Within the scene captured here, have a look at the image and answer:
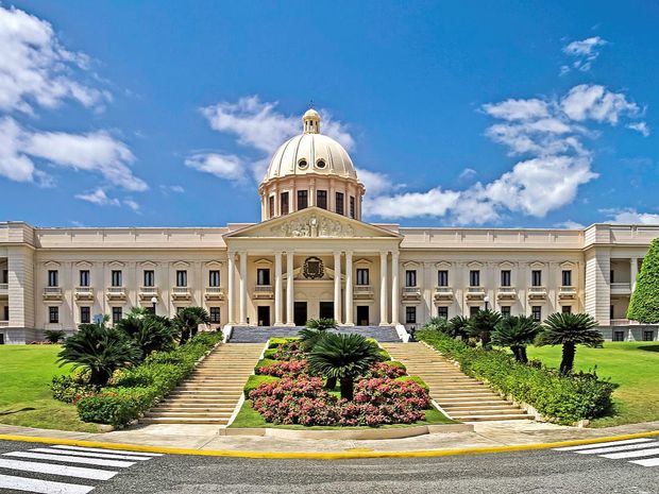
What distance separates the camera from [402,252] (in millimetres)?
58906

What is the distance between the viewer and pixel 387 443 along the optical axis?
1869 centimetres

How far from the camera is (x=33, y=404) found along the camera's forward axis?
2327 centimetres

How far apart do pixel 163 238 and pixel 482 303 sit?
103ft

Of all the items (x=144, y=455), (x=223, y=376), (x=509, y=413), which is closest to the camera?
(x=144, y=455)

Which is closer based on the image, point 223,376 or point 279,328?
point 223,376

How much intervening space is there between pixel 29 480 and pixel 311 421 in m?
10.4

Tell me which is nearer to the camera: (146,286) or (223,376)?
(223,376)

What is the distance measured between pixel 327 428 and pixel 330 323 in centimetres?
2249

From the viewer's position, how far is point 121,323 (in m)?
32.0

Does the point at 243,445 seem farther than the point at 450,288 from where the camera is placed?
No

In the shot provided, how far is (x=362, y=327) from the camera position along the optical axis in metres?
50.7

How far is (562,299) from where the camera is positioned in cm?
5884

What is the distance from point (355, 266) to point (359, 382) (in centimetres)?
3390

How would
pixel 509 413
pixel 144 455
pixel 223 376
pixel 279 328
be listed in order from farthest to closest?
pixel 279 328 → pixel 223 376 → pixel 509 413 → pixel 144 455

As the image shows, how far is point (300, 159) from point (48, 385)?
1627 inches

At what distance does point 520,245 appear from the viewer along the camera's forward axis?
59625 millimetres

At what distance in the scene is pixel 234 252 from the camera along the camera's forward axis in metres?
54.0

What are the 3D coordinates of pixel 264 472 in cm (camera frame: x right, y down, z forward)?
(-147, 508, 1381)

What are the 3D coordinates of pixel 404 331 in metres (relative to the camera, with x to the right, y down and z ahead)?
(5.95, 6.75, 48.59)

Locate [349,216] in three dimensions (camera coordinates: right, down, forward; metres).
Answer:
(2.08, -3.26, 64.69)

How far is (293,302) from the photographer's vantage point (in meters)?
56.0

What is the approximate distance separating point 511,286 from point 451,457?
45090 millimetres
